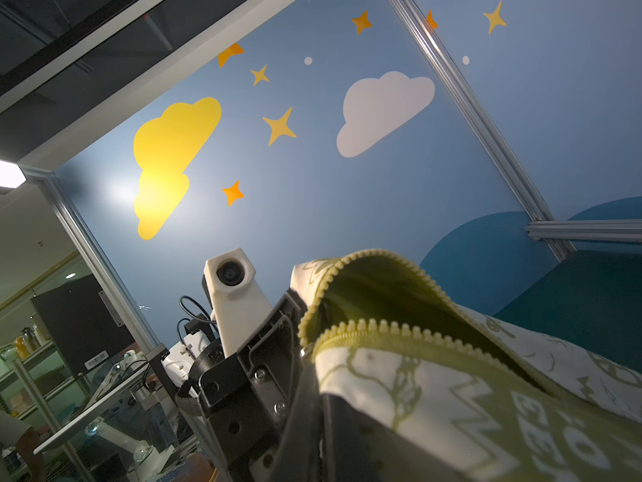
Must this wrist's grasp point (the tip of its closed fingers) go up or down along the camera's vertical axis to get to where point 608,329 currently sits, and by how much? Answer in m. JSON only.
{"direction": "down", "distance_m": 0.097}

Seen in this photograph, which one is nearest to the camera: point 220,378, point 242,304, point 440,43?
point 220,378

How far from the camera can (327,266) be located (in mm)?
131

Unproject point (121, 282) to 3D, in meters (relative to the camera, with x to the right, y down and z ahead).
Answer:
(-0.535, 0.102, 0.720)

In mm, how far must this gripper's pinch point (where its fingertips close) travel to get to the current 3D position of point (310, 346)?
13

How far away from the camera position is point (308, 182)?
731mm

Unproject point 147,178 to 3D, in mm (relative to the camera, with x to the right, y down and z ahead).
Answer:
(-473, -161, 713)

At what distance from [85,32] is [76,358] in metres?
1.789

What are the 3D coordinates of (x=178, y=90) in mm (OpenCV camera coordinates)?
(-391, -386, 706)

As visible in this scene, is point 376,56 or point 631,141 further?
point 376,56

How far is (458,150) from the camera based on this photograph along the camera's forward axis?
741 mm

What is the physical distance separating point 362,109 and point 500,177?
0.420 metres

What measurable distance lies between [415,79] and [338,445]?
85.2 cm

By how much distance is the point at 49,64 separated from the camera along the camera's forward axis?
4.885ft

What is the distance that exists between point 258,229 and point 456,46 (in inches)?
26.71

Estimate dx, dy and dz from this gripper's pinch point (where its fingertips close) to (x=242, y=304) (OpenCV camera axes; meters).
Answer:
(-0.058, 0.001, 0.115)

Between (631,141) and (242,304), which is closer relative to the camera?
(242,304)

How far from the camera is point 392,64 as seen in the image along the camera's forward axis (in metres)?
0.725

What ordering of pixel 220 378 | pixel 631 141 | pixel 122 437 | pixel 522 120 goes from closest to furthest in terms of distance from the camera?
1. pixel 220 378
2. pixel 631 141
3. pixel 522 120
4. pixel 122 437

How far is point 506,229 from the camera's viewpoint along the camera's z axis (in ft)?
2.472

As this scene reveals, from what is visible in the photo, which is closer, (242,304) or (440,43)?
(242,304)

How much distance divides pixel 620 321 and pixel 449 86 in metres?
0.601

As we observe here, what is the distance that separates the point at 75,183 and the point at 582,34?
1.152m

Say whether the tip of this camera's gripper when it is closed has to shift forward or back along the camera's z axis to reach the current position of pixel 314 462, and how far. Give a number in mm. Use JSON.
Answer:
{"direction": "back", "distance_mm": 39}

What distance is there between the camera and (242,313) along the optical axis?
21.1cm

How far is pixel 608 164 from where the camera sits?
537 millimetres

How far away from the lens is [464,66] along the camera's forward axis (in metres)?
0.684
